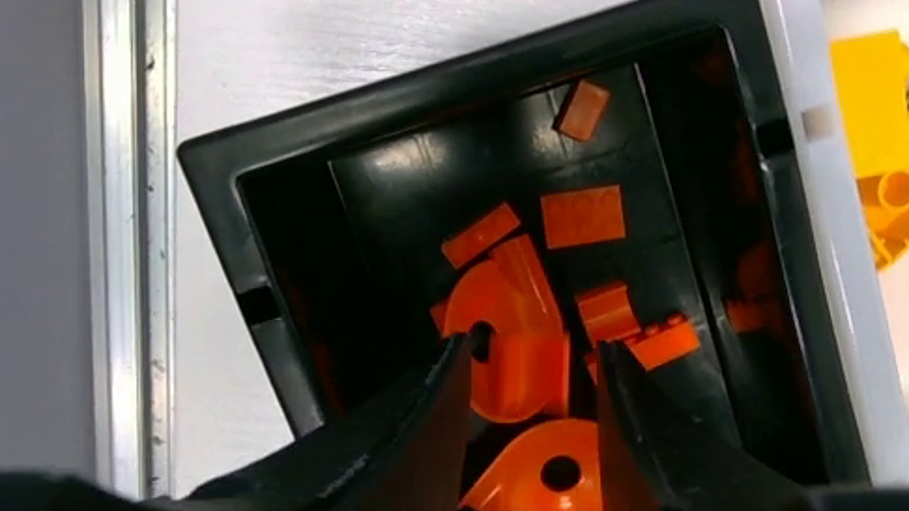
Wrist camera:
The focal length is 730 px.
**Relative to the photo, should the curved orange lego at (535, 493) be pushed down or up so it arrives at the orange brick at (582, 216)?
1: down
2: up**
2

**Does the orange brick at (582, 216) exceed the width that fits between gripper fingers opened to 40 mm?
1: Yes
2: No**
2

